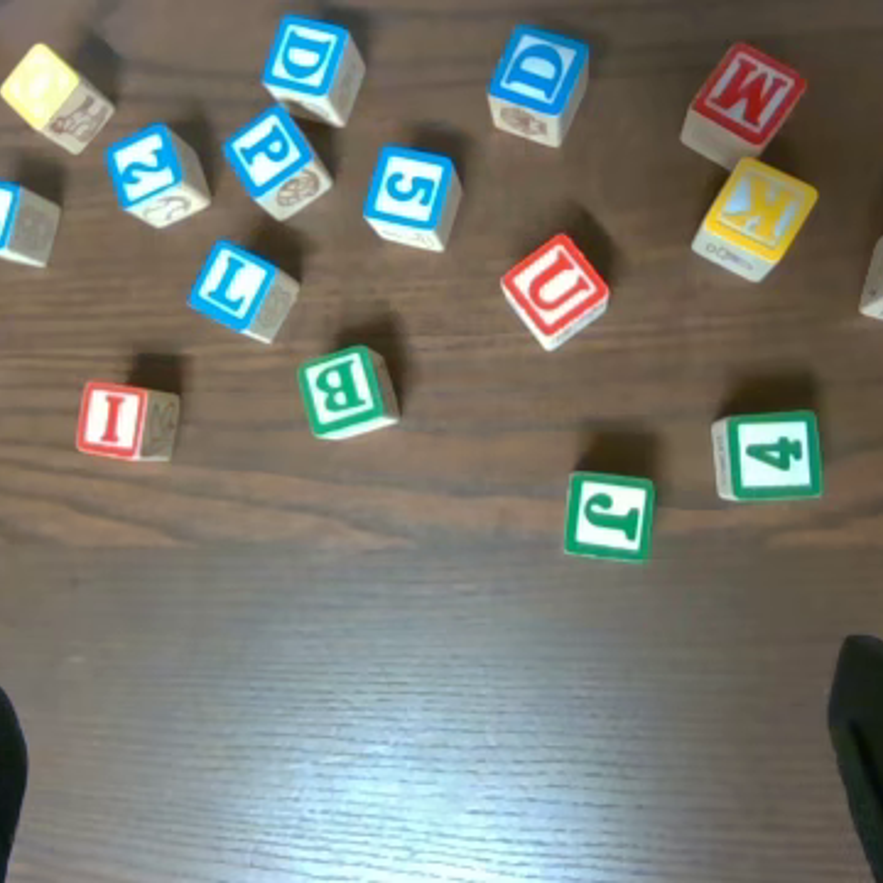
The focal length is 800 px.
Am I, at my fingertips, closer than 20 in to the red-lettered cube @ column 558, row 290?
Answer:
yes
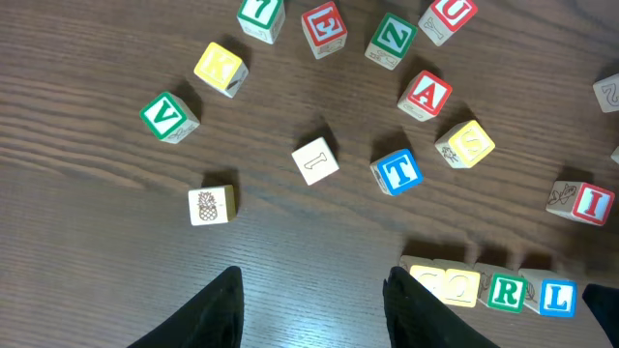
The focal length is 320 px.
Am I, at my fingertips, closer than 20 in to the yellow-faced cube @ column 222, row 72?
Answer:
yes
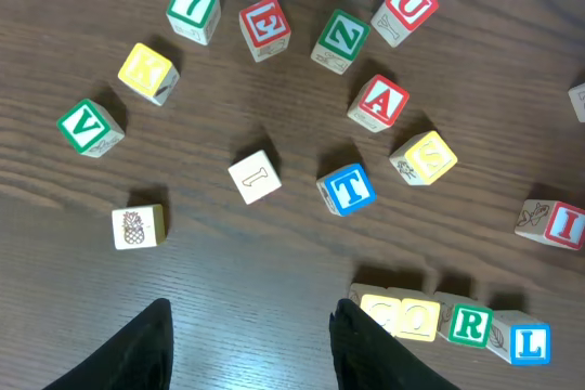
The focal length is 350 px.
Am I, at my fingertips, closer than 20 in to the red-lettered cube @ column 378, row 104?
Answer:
yes
